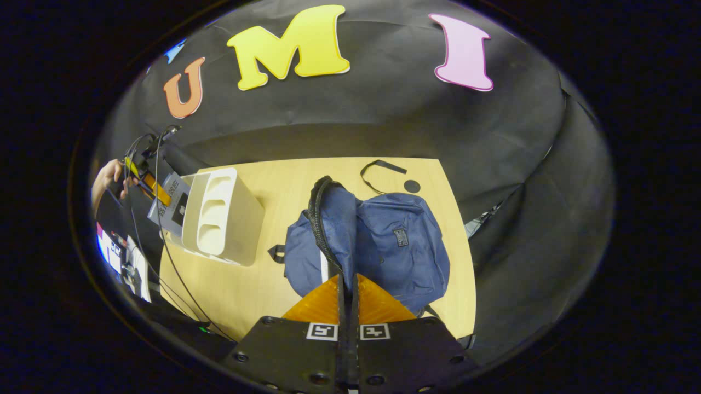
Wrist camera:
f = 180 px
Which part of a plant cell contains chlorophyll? The chloroplast
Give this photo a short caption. Gripper reaching toward a navy bag
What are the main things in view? Backpack, white organizer, colorful letters, gripper, cables
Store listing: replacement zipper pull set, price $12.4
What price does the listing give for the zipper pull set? The listed price is $12.4.
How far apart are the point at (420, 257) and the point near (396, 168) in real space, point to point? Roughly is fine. approx. 36 centimeters
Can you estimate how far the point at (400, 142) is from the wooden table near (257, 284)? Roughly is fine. approx. 66 centimeters
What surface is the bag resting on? A light wooden table
